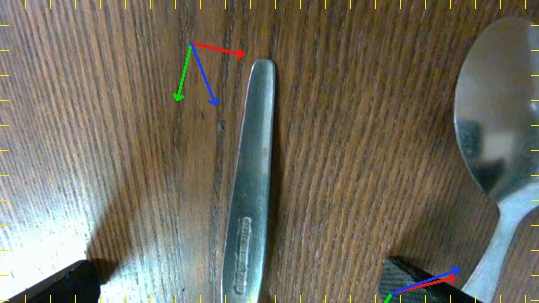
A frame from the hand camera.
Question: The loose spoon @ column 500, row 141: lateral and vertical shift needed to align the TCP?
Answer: Right 6.3 centimeters, up 4.6 centimeters

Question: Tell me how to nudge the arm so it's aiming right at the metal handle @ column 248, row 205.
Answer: Right 0.3 centimeters, up 2.7 centimeters

